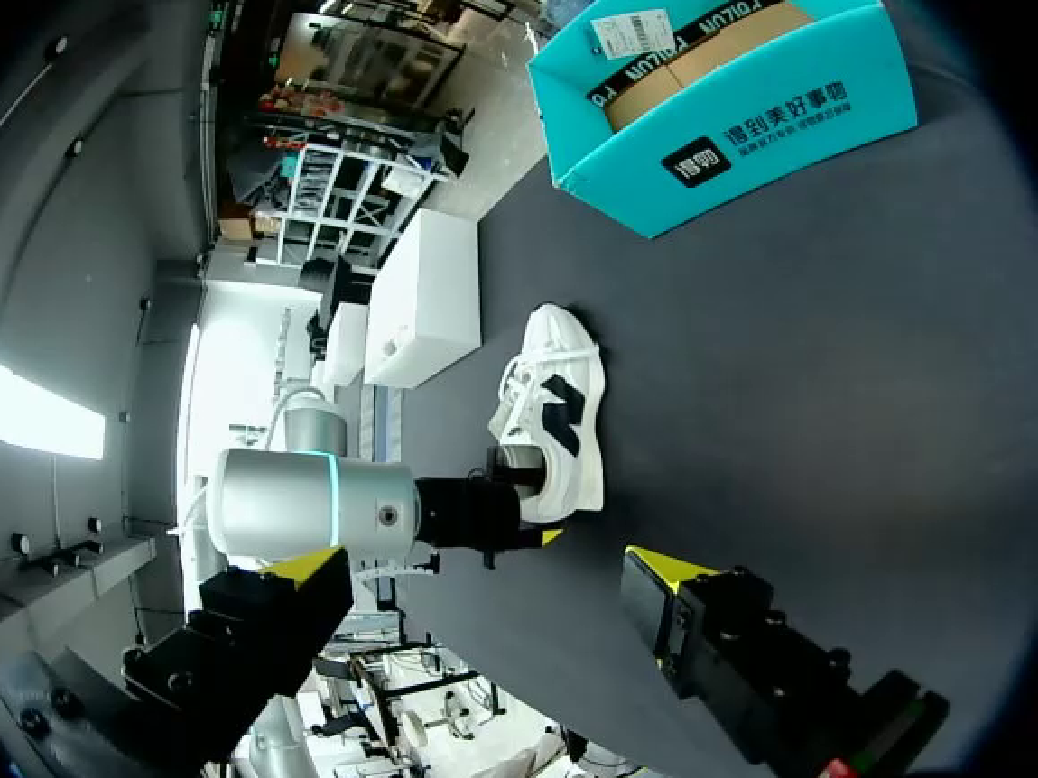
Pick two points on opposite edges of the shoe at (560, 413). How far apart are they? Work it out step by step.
Real size ≈ 12.3 cm
Endpoints: (497, 412), (596, 415)
Size in the image = √((596 - 497)² + (415 - 412)²) = 99 px
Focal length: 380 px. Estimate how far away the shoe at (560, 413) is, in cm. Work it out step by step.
Depth = focal length · real size / size in the image = 380 · 12.3 / 99 = 47.2 cm
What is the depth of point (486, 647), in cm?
64.4
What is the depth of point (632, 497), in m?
0.41
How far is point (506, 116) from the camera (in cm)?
225.5
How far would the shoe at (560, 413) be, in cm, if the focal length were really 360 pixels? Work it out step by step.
Depth = focal length · real size / size in the image = 360 · 12.3 / 99 = 44.7 cm
